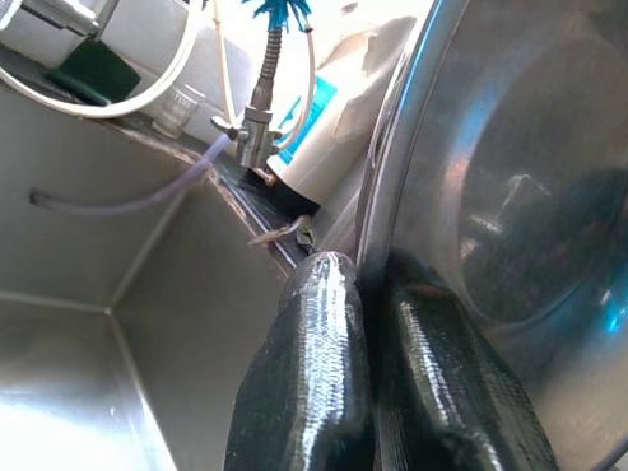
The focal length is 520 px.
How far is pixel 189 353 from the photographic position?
516mm

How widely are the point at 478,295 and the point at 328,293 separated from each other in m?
0.087

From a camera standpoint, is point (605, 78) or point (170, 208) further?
point (170, 208)

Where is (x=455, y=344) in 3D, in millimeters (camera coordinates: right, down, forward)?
(19, 14, 66)

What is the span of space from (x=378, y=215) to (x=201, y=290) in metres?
0.470

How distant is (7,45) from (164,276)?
0.268 metres

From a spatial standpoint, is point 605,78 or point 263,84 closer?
point 605,78

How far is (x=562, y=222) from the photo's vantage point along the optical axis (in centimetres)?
16.5

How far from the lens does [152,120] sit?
0.548 metres

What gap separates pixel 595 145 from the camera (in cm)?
16.0

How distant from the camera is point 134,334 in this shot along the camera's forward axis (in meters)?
0.580

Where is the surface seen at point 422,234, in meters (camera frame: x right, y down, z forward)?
(0.026, 0.000, 0.120)

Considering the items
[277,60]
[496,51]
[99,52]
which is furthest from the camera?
[99,52]

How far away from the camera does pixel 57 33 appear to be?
463 mm

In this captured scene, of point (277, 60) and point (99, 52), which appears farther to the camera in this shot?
point (99, 52)

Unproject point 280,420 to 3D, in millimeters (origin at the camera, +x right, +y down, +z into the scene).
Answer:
(-4, 21, 57)

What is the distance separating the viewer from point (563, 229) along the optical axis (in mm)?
167

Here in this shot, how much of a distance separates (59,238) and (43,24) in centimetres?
21.2

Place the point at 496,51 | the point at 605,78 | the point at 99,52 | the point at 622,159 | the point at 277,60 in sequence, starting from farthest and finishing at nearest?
the point at 99,52
the point at 277,60
the point at 622,159
the point at 605,78
the point at 496,51

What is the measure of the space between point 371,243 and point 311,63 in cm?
45.4

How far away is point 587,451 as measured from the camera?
0.174 meters

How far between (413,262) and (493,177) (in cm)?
5.9

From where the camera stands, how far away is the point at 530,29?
0.394ft
